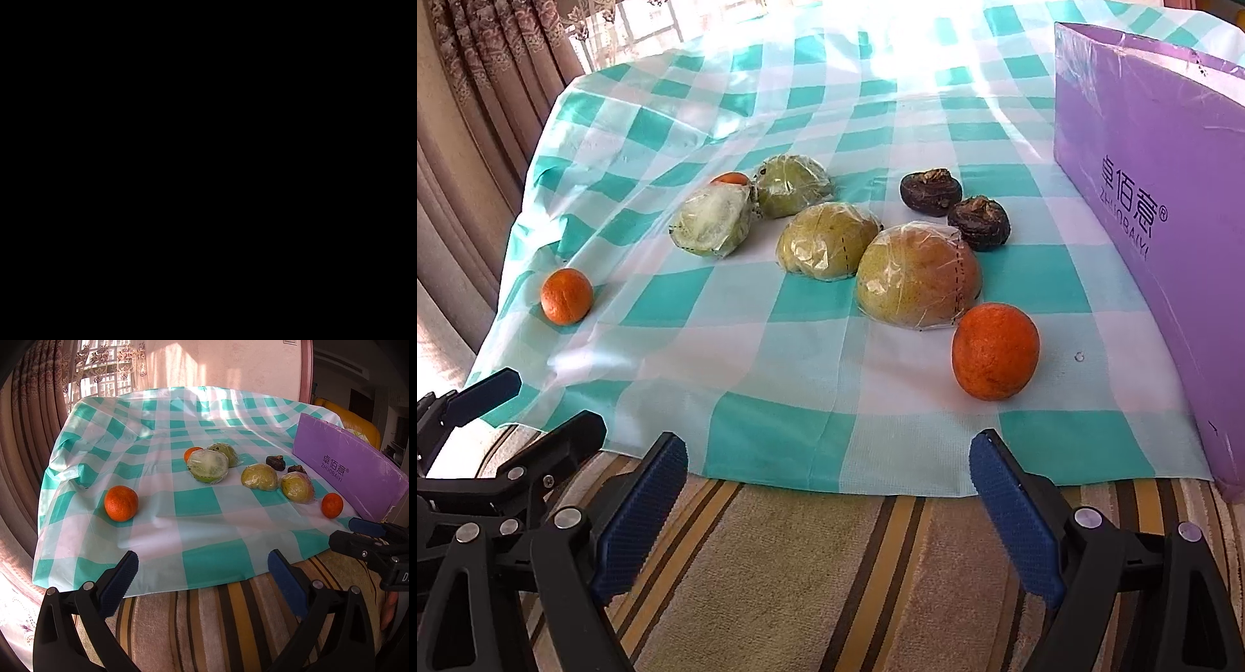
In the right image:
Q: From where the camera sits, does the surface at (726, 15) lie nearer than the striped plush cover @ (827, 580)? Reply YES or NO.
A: NO
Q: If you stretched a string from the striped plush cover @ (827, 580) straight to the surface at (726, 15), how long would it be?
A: 166.8 cm
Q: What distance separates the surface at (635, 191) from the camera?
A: 44.7 cm
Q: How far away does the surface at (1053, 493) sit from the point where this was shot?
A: 7.5 cm
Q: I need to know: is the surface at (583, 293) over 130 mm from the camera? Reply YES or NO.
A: YES
